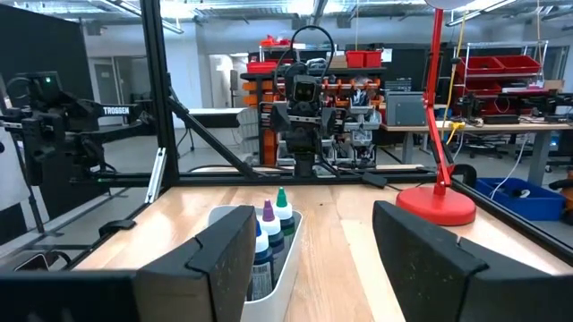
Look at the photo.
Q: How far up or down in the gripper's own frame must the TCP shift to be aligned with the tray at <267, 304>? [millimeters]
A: It's 140 millimeters down.
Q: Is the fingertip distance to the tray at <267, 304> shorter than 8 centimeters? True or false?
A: False.
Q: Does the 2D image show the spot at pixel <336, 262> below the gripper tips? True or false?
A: True.
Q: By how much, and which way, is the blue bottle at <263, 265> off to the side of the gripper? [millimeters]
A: About 36 millimeters left, I think.
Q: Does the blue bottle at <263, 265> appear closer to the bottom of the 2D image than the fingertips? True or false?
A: True.
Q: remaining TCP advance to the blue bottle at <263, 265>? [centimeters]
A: 14.5 centimeters or so.
